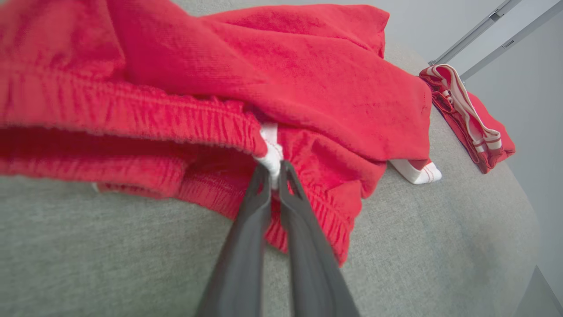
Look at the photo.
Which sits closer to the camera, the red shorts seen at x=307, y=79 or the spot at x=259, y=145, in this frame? The spot at x=259, y=145 sits closer.
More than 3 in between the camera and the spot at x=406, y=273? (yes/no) yes
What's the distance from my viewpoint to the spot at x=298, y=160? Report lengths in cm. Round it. I'd say 12 cm.
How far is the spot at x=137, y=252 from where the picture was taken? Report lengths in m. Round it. Roughly 0.10 m from the viewpoint.
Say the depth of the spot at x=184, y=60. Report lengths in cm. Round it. Around 9 cm.
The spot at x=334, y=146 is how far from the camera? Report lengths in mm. About 133 mm from the camera.
